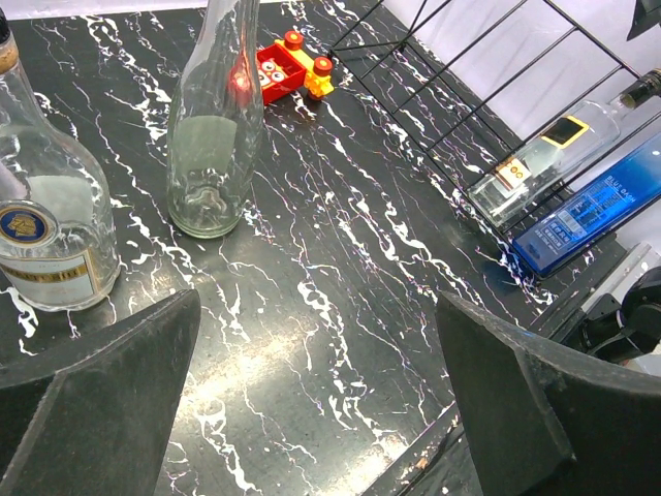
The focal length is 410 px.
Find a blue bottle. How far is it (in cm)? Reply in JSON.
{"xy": [630, 185], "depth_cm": 49.6}
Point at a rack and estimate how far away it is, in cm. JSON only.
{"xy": [501, 140], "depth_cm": 74.6}
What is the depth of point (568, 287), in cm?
59.6
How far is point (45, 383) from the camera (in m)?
0.066
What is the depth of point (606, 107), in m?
0.512
